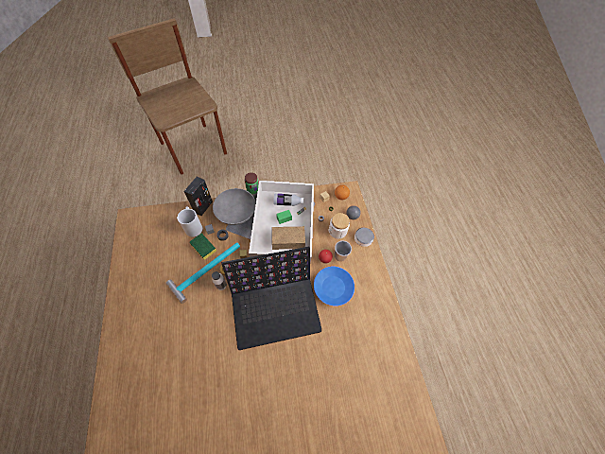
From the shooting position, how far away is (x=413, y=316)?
191.7cm

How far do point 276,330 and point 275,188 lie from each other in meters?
0.664

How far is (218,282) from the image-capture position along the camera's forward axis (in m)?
1.189

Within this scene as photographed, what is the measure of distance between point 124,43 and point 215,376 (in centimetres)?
197.8

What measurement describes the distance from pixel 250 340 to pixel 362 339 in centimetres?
42.8

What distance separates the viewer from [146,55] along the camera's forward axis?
6.511ft

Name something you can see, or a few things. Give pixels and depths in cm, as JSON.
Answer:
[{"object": "can", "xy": [364, 236], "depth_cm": 137.4}, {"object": "laptop", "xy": [272, 297], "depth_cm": 124.2}, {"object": "plate", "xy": [334, 286], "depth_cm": 128.6}, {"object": "sponge", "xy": [202, 246], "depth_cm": 132.3}]

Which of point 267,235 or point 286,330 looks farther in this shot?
point 267,235

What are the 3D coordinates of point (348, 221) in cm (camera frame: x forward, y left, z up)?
(133.5, -20.0, 2.3)

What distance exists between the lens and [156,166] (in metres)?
2.419

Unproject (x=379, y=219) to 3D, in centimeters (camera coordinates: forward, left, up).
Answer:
(226.1, -56.8, 5.2)

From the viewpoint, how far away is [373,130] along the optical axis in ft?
8.949

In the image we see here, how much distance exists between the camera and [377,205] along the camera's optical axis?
2.323 metres

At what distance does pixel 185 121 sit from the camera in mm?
2052

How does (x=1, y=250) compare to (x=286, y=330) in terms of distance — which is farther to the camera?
(x=1, y=250)

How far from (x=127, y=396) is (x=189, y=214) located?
713 millimetres

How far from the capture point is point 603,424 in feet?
5.474

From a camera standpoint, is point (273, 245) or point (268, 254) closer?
point (268, 254)
